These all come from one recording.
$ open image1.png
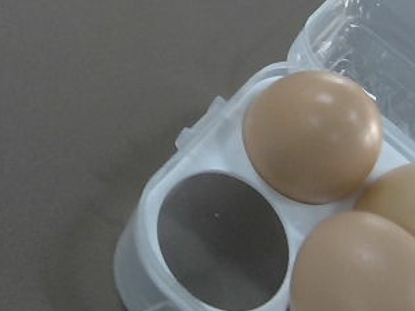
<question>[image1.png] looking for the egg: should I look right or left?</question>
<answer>Right.</answer>
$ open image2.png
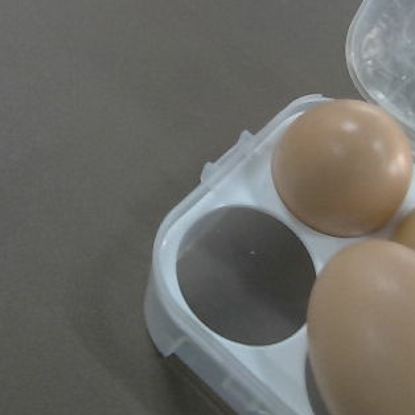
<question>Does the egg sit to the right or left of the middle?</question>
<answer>Right.</answer>
